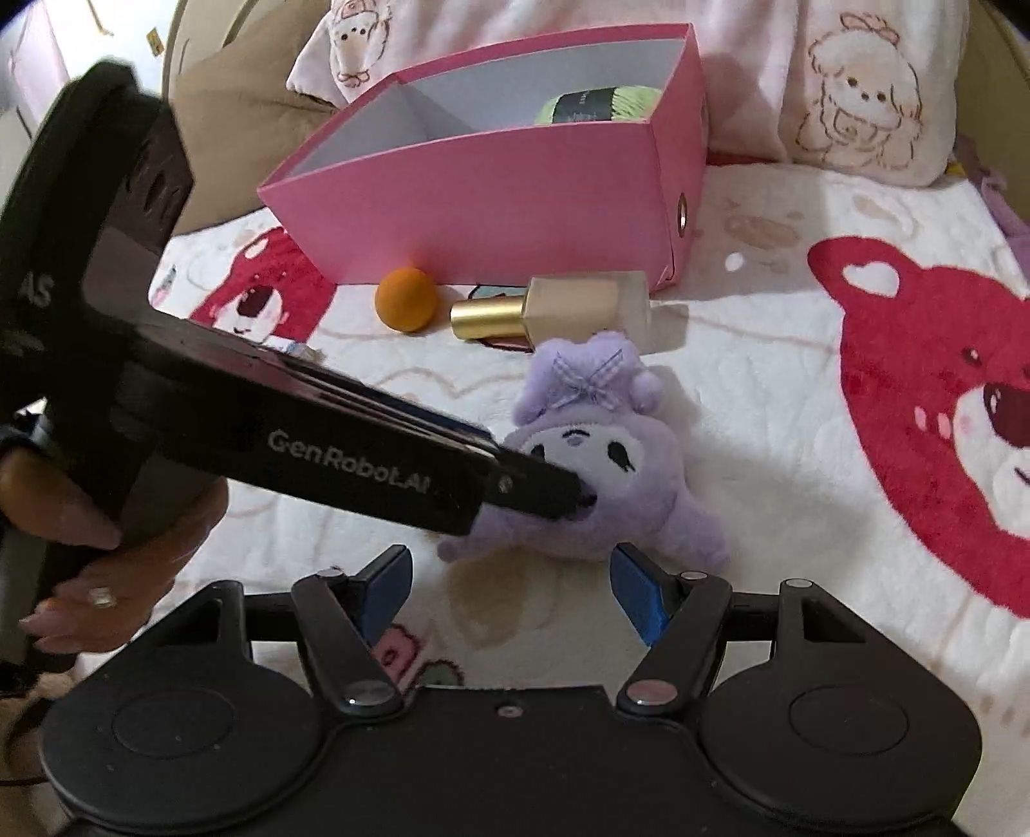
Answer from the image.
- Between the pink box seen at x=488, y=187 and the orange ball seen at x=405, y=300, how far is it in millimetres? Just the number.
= 91
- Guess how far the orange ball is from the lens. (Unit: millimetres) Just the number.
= 285
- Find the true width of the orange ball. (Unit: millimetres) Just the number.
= 43
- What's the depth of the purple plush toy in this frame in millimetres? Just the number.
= 171
